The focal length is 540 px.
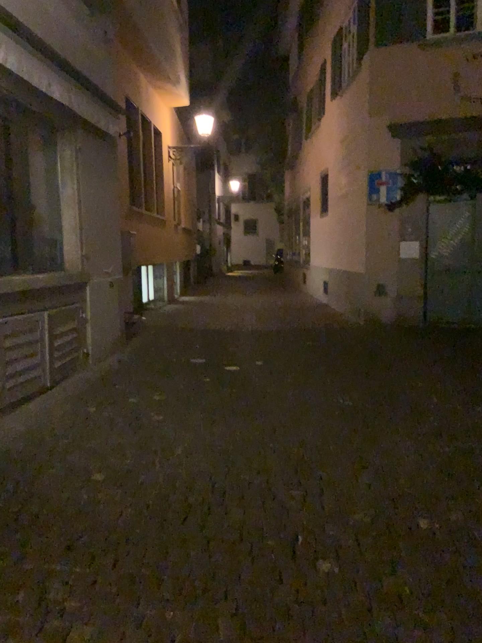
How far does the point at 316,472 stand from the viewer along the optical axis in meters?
3.46

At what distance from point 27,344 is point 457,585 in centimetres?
387

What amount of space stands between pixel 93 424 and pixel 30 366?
1046 mm

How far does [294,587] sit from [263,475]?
110 centimetres

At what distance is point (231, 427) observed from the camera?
4223mm

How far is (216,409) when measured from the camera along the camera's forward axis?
4637 mm

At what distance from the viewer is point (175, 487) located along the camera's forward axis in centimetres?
317

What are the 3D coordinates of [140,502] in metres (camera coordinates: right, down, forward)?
(-0.55, 1.04, 2.97)

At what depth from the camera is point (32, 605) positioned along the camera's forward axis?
7.02 feet

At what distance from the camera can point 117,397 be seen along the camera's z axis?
4891 mm

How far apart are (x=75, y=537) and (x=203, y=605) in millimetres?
789

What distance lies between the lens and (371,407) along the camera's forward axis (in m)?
4.82

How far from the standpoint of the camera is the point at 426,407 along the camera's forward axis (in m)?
4.82

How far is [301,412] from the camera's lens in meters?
4.64

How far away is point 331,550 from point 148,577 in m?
0.88

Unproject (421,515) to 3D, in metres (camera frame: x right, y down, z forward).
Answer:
(1.01, 1.11, 2.97)

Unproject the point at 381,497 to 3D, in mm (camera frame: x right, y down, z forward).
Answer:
(833, 1075, 3162)

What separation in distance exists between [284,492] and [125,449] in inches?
46.3
